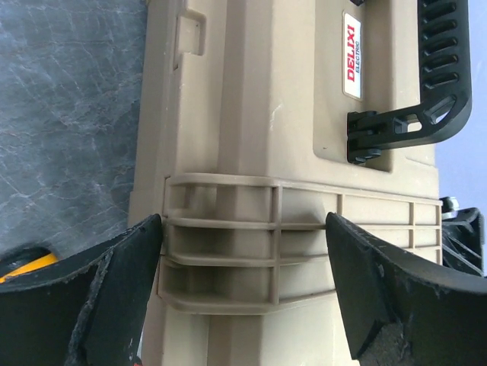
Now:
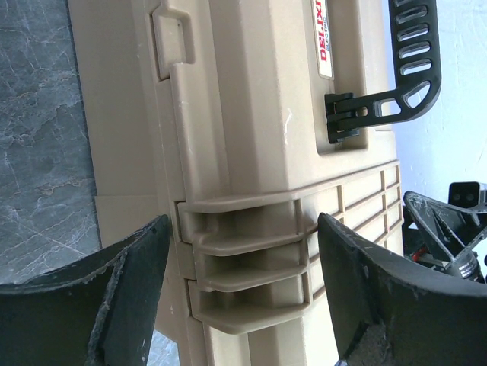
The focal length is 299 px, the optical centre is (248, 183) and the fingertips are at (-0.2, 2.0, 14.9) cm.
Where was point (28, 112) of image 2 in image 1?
[110, 106]
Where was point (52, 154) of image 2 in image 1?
[127, 141]
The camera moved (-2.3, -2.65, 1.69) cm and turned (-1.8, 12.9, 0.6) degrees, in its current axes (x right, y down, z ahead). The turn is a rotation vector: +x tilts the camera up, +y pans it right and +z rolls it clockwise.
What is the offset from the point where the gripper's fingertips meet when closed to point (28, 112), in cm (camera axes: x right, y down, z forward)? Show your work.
In image 1: (110, 106)
Lens distortion: small
Without the rotation = (110, 106) rotated by (1.8, -12.9, -0.6) degrees = (14, 86)
Shift in y = 86 - 112 = -26 px
Pixels from centre = 86 - 183 = -97 px
Depth = (focal length · move down - pixels from centre · move ahead) / shift = (299 · (-2.65) - (-97) · 1.69) / (-26) = (-792.35 - (-163.93)) / (-26) = -628.42 / (-26) = 24.2 cm
Right of the camera ≈ -18.0 cm
Down from the camera ≈ -5.8 cm
From the fingertips = (right, down, depth) - fingertips = (-18.0, -5.8, 24.2) - (-0.2, 2.0, 14.9) = (-17.8, -7.8, 9.3) cm
If I closed now, would that point be between the fingertips? no
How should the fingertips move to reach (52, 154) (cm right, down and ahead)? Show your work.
In image 1: (127, 141)
Lens distortion: small
Without the rotation = (127, 141) rotated by (1.8, -12.9, -0.6) degrees = (38, 127)
Shift in y = 127 - 154 = -27 px
Pixels from centre = 127 - 183 = -56 px
Depth = (focal length · move down - pixels from centre · move ahead) / shift = (299 · (-2.65) - (-56) · 1.69) / (-27) = (-792.35 - (-94.64)) / (-27) = -697.71 / (-27) = 25.8 cm
Right of the camera ≈ -17.1 cm
Down from the camera ≈ -2.6 cm
From the fingertips = (right, down, depth) - fingertips = (-17.1, -2.6, 25.8) - (-0.2, 2.0, 14.9) = (-16.9, -4.6, 10.9) cm
If I closed now, would that point be between the fingertips? no
